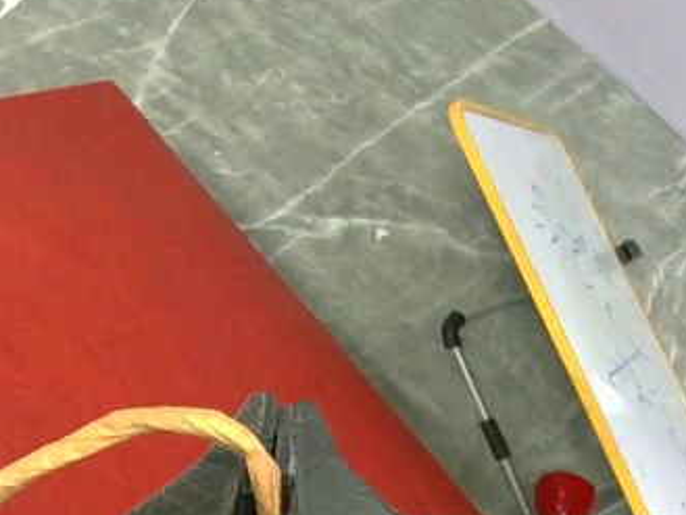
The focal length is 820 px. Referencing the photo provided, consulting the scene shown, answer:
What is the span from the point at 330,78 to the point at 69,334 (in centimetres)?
35.4

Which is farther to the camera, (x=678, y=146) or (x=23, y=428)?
(x=678, y=146)

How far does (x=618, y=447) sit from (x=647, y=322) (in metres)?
0.206

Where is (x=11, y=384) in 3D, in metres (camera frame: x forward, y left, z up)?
(0.211, 0.087, -0.034)

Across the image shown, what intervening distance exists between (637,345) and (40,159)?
36.6cm

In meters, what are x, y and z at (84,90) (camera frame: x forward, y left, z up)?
(0.372, 0.117, 0.075)

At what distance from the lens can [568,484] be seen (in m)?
0.495

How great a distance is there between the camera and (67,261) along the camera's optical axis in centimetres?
26.7

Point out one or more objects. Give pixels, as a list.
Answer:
- thin loop handle (51, 455)

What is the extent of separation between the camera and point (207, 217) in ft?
1.191

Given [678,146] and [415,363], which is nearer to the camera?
[415,363]

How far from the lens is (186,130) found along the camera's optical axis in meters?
0.501

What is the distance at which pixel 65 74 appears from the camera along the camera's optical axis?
48.1 cm

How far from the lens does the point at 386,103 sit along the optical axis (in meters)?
0.570

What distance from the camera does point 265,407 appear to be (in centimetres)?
12.4

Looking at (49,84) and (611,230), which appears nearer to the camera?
(49,84)

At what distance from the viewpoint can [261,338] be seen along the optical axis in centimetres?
31.5

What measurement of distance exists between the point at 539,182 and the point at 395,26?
182 millimetres
